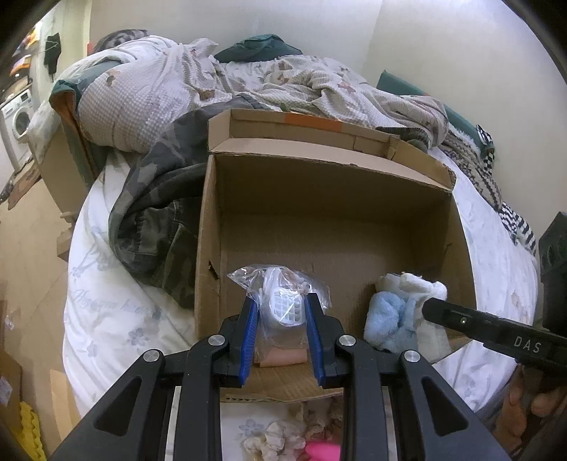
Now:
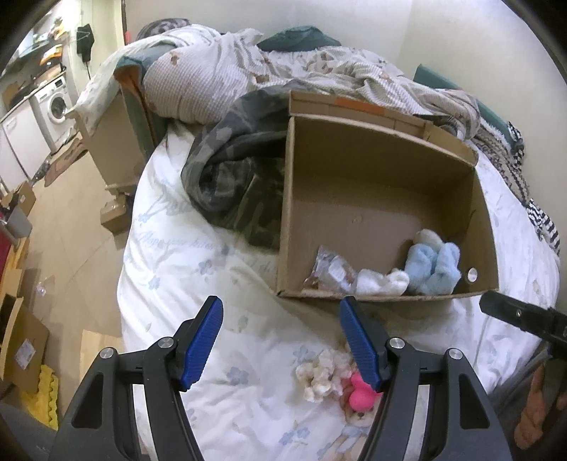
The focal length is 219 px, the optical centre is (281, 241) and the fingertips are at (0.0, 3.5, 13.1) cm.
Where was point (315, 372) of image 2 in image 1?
[262, 449]
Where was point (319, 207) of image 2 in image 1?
[261, 258]
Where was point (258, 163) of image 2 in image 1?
[188, 207]
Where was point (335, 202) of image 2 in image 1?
[279, 250]
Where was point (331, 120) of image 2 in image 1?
[262, 154]
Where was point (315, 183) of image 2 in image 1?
[256, 226]
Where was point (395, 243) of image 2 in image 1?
[354, 289]
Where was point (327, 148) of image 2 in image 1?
[263, 187]
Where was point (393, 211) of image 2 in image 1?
[352, 252]
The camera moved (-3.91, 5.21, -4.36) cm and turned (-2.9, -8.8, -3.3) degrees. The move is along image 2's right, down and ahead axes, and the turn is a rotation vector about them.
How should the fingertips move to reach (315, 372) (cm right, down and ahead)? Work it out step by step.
Match in image 1: (262, 449)
Lens distortion: too large to triangulate
Depth ~ 18.9 cm
Right of the camera ~ 3.4 cm
Down from the camera ~ 13.1 cm
Offset = (right, down, depth) - fingertips = (3.4, 13.1, 18.9) - (0.0, 3.5, 13.1) = (3.4, 9.6, 5.8) cm
Would closing now pinch that exact spot? no
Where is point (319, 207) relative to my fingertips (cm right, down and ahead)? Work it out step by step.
Match in image 1: (261, 258)
Lens distortion: small
Corrected for the turn = (261, 258) rotated by (2.9, 8.8, 3.3) degrees = (294, 247)
Shift in y = 247 - 207 = 40 px
Pixels from centre = 247 - 241 = 6 px
Depth = (focal length * move down - pixels from centre * move ahead) / shift = (219 * 5.21 - 6 * (-4.36)) / 40 = (1140.99 - (-26.16)) / 40 = 1167.15 / 40 = 29.2 cm
Right of the camera ~ 5.3 cm
Down from the camera ~ -4.5 cm
Offset = (right, down, depth) - fingertips = (5.3, -4.5, 29.2) - (0.0, 3.5, 13.1) = (5.3, -8.0, 16.1) cm
Would closing now pinch that exact spot? no
